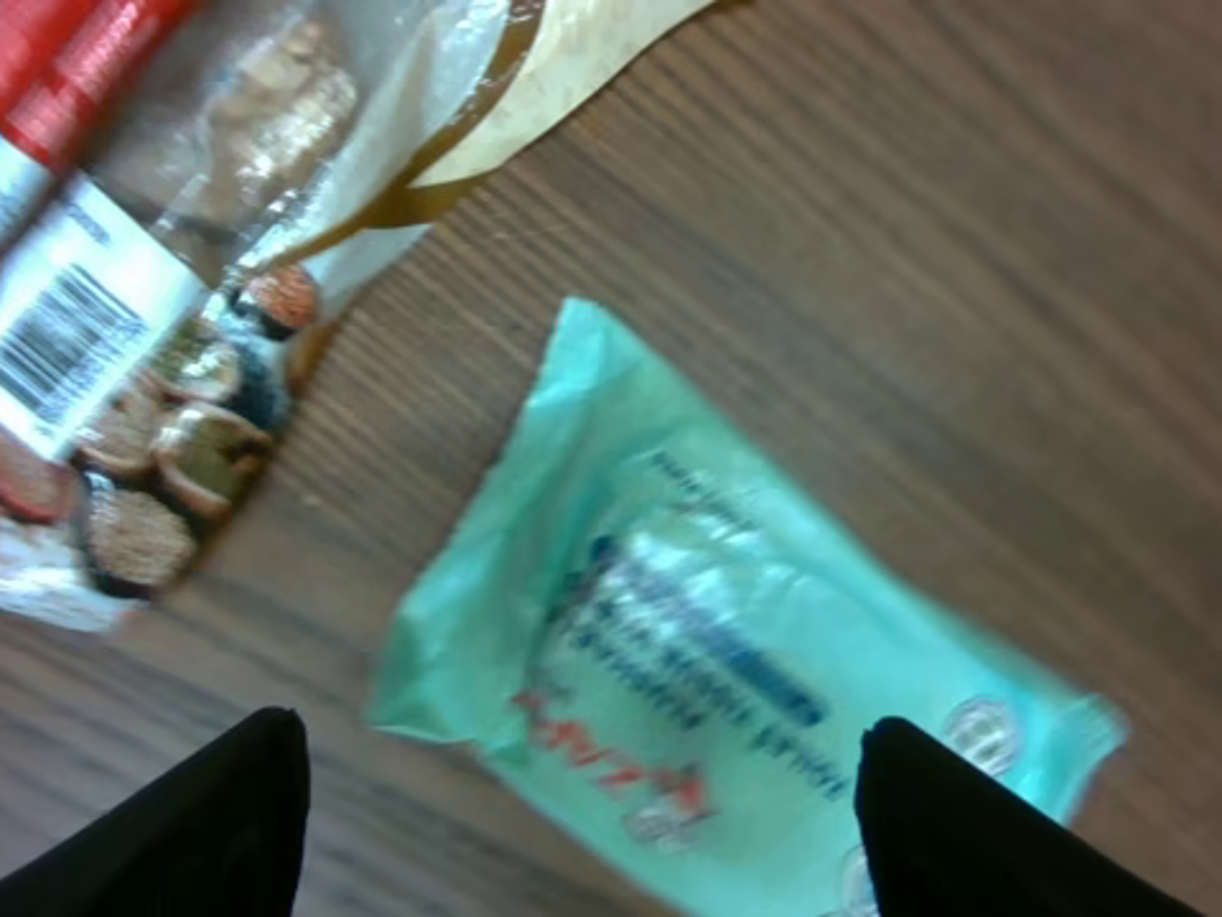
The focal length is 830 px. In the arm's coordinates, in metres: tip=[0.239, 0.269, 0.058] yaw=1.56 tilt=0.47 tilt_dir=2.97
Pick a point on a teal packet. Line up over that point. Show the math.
Teal packet: pixel (658, 635)
Where the gripper would land: (566, 657)
Offset right in the picture ~ 0.017 m
Offset up in the picture ~ 0.005 m
Picture right, in the arm's axes = (cos(yaw), sin(yaw)) = (cos(1.56), sin(1.56)) = (0.011, 1.000)
Picture up, in the arm's axes = (-sin(yaw), cos(yaw)) = (-1.000, 0.011)
Move = offset right * picture right + offset up * picture up = 0.017 * (0.011, 1.000) + 0.005 * (-1.000, 0.011) = (-0.005, 0.017) m
Goal = tip + move = (0.239, 0.269) + (-0.005, 0.017) = (0.234, 0.286) m
Length of the move = sqrt((-0.005)**2 + 0.017**2) = 0.018 m
Already lined up (within 0.02 m)? 0.018 < 0.02, so yes
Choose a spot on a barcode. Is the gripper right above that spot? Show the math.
Barcode: pixel (70, 340)
Where the gripper would land: (566, 657)
Offset right in the picture ~ -0.081 m
Offset up in the picture ~ 0.054 m
Picture right, in the arm's axes = (cos(yaw), sin(yaw)) = (cos(1.56), sin(1.56)) = (0.011, 1.000)
Picture up, in the arm's axes = (-sin(yaw), cos(yaw)) = (-1.000, 0.011)
Move = offset right * picture right + offset up * picture up = -0.081 * (0.011, 1.000) + 0.054 * (-1.000, 0.011) = (-0.055, -0.080) m
Goal = tip + move = (0.239, 0.269) + (-0.055, -0.080) = (0.184, 0.189) m
Length of the move = sqrt((-0.055)**2 + (-0.080)**2) = 0.097 m
Lined up (within 0.02 m)? 0.097 >= 0.02, so no
